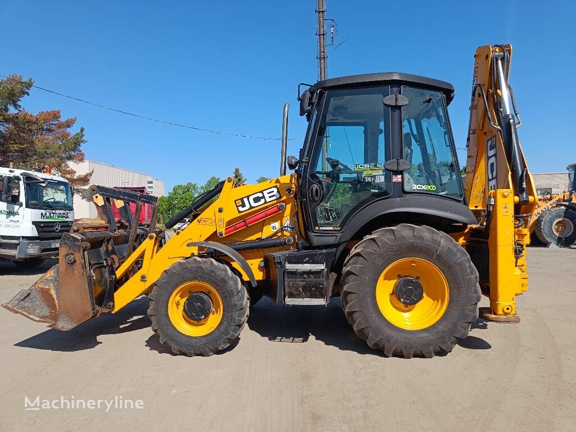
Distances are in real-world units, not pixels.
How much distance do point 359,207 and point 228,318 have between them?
1.81 metres

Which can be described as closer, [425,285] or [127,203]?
[425,285]

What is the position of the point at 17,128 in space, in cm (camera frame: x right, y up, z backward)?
(-1211, 391, -1698)

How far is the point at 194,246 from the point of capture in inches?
171

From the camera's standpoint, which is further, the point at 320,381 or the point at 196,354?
the point at 196,354

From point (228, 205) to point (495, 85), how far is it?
3419 millimetres

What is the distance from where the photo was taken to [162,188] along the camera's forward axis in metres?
43.4

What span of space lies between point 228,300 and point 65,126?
2366 centimetres

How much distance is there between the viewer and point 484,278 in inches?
161

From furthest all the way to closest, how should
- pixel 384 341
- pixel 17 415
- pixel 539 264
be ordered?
1. pixel 539 264
2. pixel 384 341
3. pixel 17 415

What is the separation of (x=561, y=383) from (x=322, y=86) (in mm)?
3532

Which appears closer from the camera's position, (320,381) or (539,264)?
(320,381)

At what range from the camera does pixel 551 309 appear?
5516 mm

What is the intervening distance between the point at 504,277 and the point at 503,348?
0.84 m

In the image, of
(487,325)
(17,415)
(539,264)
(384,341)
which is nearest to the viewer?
(17,415)

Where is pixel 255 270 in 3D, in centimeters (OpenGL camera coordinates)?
(-38, -64, -446)

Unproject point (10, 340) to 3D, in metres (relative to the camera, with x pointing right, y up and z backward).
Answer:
(-3.35, -1.50, -4.58)

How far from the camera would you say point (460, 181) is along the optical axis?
4164 mm

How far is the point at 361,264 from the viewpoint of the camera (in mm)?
3789

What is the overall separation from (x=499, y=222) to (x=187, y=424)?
11.0 ft

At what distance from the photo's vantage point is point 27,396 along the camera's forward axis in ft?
10.4

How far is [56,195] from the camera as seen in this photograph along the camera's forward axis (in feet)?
34.3

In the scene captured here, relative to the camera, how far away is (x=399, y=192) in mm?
3998
